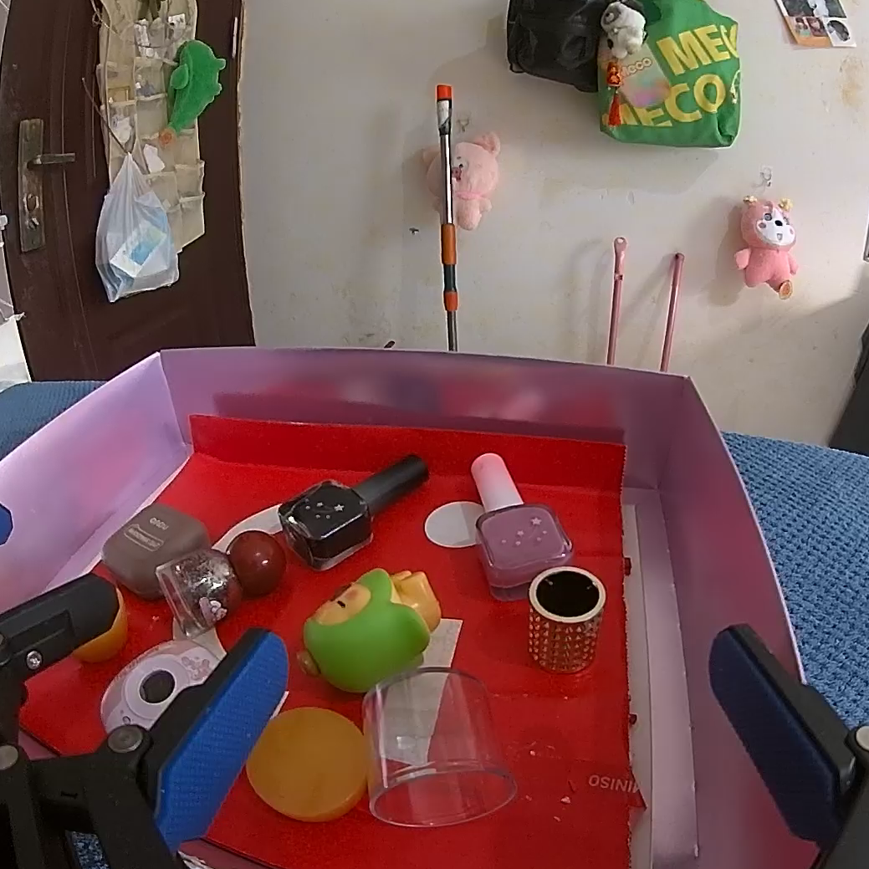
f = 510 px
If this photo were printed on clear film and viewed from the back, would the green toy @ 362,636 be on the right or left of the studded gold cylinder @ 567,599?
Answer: right
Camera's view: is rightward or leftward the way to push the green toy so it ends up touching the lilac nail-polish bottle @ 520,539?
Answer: rightward
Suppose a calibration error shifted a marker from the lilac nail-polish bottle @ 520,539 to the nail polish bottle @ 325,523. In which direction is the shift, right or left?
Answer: left
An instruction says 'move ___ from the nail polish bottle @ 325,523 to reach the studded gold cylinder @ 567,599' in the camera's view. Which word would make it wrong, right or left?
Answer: left
